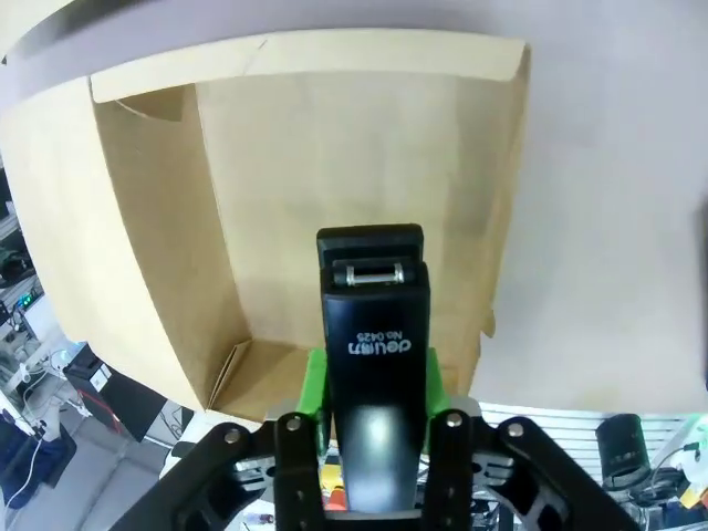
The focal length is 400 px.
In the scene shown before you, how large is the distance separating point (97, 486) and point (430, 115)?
419.7 cm

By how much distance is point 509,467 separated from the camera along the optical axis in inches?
3.71

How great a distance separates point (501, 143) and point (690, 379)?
0.922ft

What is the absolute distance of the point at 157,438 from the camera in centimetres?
271.0

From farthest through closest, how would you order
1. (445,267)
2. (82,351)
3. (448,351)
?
1. (82,351)
2. (448,351)
3. (445,267)

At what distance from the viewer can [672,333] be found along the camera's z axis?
235 millimetres

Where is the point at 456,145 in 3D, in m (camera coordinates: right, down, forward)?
(0.055, -0.069, 0.204)

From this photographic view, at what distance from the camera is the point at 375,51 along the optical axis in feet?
0.362

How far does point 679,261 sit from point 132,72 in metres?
0.329

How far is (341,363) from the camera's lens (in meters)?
0.108

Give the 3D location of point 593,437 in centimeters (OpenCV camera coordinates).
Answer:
(38.5, 26.5, 52.1)

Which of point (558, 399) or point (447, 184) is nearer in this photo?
point (447, 184)

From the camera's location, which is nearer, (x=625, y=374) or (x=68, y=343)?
(x=625, y=374)

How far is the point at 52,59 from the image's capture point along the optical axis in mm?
223

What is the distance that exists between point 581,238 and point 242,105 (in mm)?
222

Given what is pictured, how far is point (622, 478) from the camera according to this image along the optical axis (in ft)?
1.430

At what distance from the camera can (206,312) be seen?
267 mm
